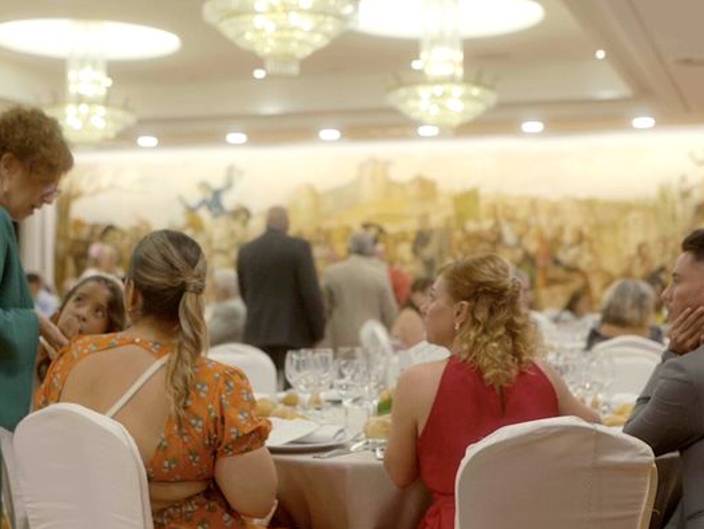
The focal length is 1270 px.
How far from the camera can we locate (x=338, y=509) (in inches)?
155

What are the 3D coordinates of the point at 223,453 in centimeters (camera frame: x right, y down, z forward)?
(-34, 50, 337)

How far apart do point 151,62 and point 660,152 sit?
19.2ft

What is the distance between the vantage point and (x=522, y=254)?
14.9 metres

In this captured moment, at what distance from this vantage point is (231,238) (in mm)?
15875

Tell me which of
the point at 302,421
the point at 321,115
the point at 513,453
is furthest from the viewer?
the point at 321,115

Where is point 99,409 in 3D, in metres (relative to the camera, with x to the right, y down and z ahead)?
(-0.67, 0.38, 3.38)

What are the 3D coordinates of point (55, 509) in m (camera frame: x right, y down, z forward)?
(-0.79, 0.65, 3.39)

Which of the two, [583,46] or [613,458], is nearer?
[613,458]

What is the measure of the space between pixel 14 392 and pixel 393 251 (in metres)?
11.6

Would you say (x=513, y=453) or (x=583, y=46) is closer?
(x=513, y=453)

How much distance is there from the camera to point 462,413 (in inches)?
142

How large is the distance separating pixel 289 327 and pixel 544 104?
14.8ft

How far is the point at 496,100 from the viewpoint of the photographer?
12.0 metres

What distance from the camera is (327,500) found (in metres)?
3.98

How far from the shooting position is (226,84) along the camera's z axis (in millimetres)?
14205

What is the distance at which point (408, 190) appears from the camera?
1531 cm

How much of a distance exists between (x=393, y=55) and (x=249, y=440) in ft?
31.2

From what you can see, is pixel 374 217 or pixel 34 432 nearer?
pixel 34 432

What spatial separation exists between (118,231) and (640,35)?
354 inches

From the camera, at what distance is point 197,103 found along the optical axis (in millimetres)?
14395

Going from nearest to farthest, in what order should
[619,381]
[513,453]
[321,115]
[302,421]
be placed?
[513,453], [302,421], [619,381], [321,115]

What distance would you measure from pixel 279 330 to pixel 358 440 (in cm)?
580
